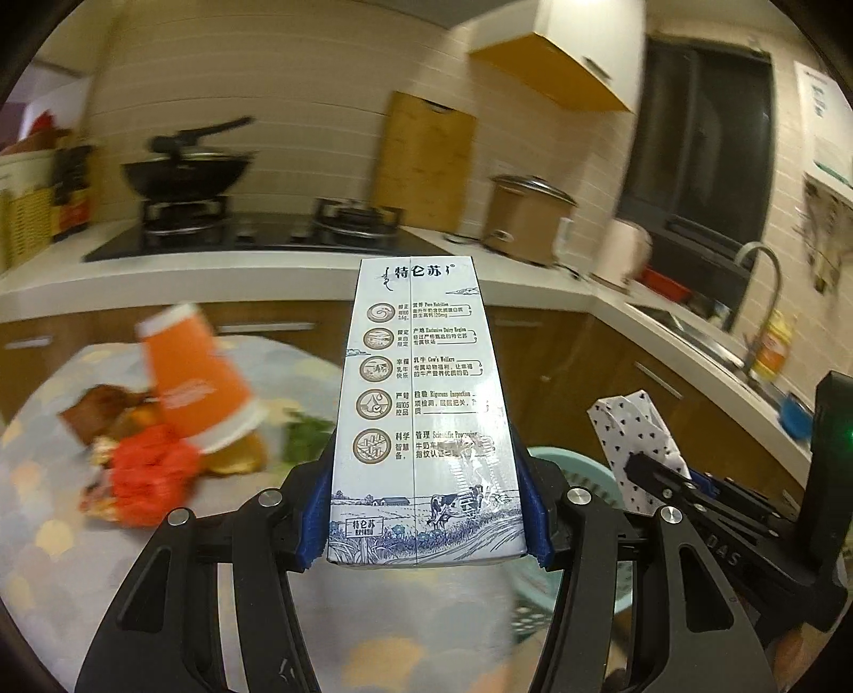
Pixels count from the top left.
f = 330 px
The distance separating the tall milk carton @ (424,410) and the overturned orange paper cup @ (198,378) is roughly 21 cm.
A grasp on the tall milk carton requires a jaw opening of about 6 cm.
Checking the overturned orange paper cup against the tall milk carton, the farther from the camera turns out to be the overturned orange paper cup.
